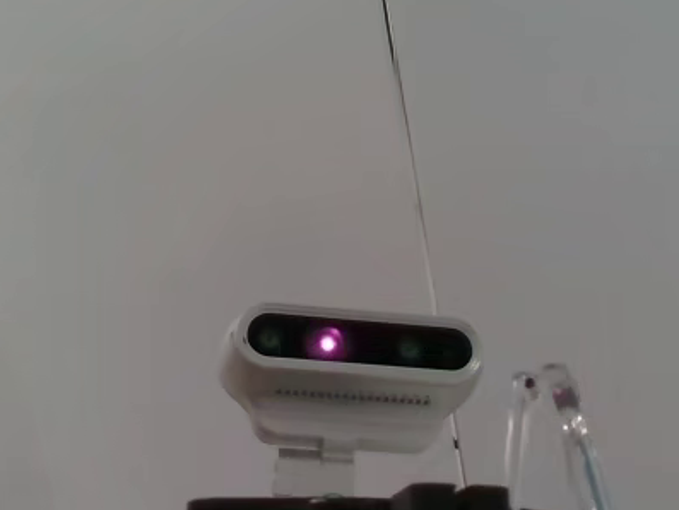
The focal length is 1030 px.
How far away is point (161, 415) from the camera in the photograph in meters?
0.769

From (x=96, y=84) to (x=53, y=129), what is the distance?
1.87 inches

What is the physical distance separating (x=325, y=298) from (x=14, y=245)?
241 mm

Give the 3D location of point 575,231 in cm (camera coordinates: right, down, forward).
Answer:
(17.6, -1.7, 76.9)

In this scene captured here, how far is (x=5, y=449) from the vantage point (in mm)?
771

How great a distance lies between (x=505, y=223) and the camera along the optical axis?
77.4 cm

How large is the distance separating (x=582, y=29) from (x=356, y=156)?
19.8 centimetres

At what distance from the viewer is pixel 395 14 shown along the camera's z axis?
80.6 centimetres

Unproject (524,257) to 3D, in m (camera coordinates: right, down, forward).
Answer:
(0.138, 0.002, 0.769)

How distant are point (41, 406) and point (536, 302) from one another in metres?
0.374

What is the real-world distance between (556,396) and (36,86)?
0.463 meters

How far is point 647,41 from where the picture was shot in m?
0.786

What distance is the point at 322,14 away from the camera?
810 mm

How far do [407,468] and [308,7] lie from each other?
36.1 centimetres

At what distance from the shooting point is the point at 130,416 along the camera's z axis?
0.770 meters

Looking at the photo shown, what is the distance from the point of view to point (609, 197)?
2.529ft

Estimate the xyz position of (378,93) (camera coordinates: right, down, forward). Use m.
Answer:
(0.030, -0.124, 0.797)

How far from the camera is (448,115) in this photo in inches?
31.11
